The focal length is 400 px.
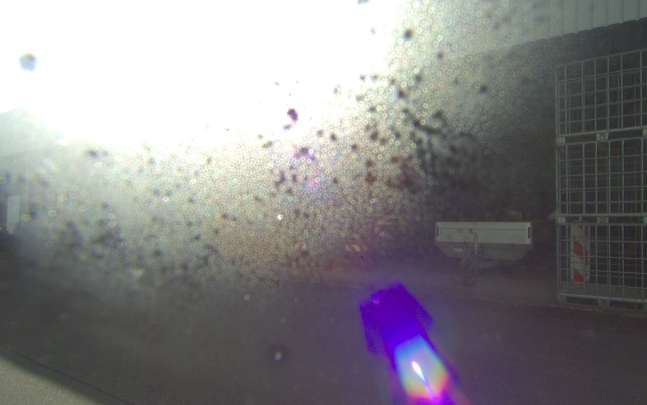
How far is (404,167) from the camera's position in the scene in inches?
886

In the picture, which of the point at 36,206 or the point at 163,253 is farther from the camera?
the point at 36,206

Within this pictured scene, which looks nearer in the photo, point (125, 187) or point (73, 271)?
point (73, 271)

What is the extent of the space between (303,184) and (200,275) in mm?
3499

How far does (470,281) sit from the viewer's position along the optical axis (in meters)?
7.17

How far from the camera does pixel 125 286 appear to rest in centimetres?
830

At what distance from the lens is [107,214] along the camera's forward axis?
14436 mm

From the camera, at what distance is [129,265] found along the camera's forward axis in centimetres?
1128

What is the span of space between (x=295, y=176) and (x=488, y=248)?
16.4 ft

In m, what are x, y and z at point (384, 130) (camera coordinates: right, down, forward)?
(2.61, -2.93, 16.88)

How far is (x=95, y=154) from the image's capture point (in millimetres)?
24991

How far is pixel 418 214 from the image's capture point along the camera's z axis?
37.2 feet

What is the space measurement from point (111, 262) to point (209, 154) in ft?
41.3

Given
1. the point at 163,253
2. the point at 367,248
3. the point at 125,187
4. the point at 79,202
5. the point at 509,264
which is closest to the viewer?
the point at 509,264

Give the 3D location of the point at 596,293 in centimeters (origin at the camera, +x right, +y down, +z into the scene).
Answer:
(423, 136, 597)

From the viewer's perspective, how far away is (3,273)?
10.2 m

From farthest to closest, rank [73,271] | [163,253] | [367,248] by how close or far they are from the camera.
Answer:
[163,253], [73,271], [367,248]

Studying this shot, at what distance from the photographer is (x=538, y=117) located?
46.6 feet

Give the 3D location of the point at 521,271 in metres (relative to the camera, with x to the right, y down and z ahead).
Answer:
(4.65, 1.55, 9.14)

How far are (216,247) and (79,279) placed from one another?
352cm

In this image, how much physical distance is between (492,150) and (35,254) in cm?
1883

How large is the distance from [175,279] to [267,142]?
11.9m

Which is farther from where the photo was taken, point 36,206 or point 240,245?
point 36,206
